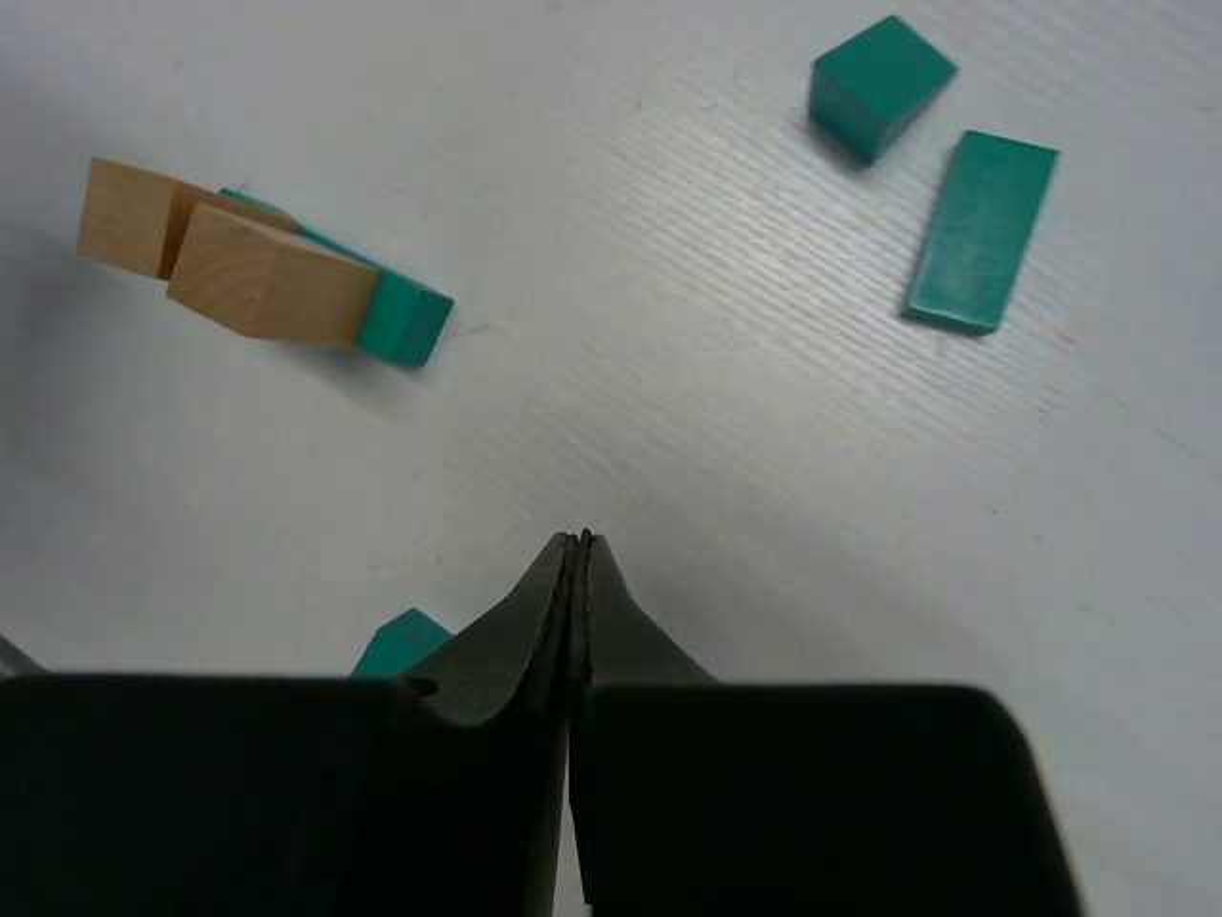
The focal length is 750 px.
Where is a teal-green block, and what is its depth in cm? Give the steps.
Pixel: (999, 176)
Opposite edges: (948, 328), (1010, 139)
Span in the image = √((1010 − 948)² + (328 − 139)²) = 199 px
Actual span ≈ 5.1 cm
Depth = focal length × actual span / span in the image = 750 × 5.1 / 199 = 19.2 cm
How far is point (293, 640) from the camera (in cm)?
26.8
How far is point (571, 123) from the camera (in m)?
0.231
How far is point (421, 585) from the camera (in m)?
0.256
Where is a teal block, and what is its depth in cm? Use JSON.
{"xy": [413, 635], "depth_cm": 24.3}
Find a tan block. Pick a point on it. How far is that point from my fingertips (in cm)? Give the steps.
Where the fingertips would meet: pixel (579, 553), depth ≈ 14.9 cm
Tan block: pixel (249, 276), depth ≈ 17.7 cm
Forward = object depth − fingertip depth = 17.7 − 14.9 = 2.8 cm
Right of the fingertips ≈ -8.0 cm
Down from the fingertips ≈ -6.3 cm
Straight-line distance = √(forward² + right² + down²) = √(2.8² + (-8.0)² + (-6.3)²) = 10.6 cm
